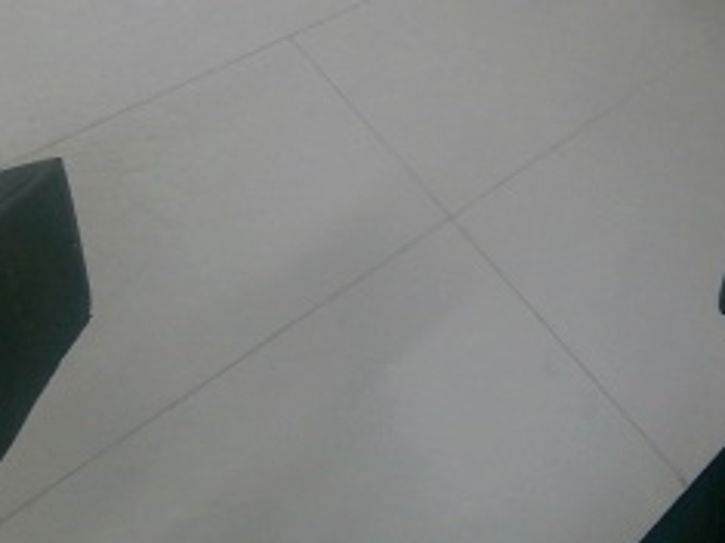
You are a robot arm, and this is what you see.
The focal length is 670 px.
- Compute the depth of point (387, 72) in camera coordinates. I need it in inches.
= 9.7
- I want to know how far point (621, 519) is from the camera. I need it in inches.
= 7.6
- Q: distance between point (411, 254) and point (16, 7)? I need it in inches.
= 6.5
